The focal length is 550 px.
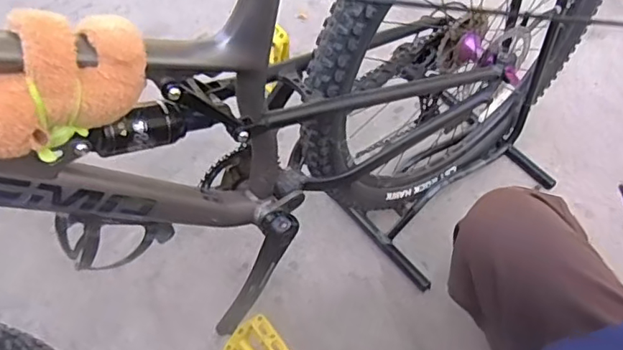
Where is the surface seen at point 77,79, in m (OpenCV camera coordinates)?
(-0.189, -0.078, 0.479)

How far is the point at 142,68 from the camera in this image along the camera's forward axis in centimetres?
51.5

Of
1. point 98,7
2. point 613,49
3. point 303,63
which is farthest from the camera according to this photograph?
point 98,7

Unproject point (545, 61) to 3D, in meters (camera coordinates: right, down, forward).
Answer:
(0.475, -0.230, 1.064)

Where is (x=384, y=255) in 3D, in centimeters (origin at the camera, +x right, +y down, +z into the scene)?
(14.8, 16.2, 109.1)

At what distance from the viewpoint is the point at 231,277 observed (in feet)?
3.717

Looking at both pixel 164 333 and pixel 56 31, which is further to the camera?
pixel 164 333

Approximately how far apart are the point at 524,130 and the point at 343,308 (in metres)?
0.552

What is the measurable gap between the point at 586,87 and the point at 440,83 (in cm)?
67.3

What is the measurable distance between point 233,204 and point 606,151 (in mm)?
836

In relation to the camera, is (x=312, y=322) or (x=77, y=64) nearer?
(x=77, y=64)

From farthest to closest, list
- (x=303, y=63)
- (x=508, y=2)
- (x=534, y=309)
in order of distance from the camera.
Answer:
(x=508, y=2) > (x=303, y=63) > (x=534, y=309)

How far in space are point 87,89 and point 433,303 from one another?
755 millimetres

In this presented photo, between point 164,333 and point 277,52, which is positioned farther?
point 164,333

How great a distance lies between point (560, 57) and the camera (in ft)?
3.475

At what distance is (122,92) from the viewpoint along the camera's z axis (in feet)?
1.678

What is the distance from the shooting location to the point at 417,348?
996 millimetres

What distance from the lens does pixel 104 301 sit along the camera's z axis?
112.2 cm

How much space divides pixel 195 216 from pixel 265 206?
0.368ft

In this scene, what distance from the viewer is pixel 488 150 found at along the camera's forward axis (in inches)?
45.90

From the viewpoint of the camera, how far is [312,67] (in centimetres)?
71.0

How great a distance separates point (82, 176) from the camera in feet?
1.936

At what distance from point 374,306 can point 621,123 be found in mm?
705
